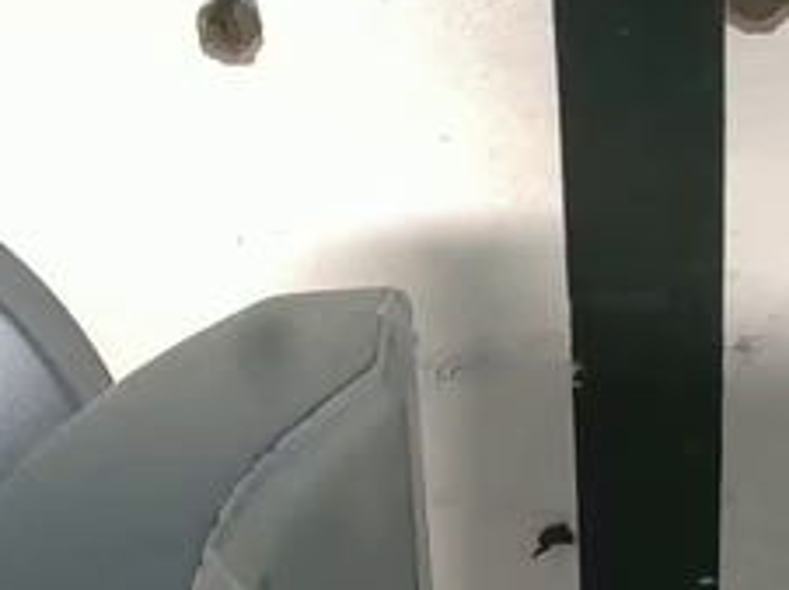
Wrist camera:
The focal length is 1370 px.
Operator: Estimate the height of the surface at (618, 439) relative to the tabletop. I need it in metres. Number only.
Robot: 0.000
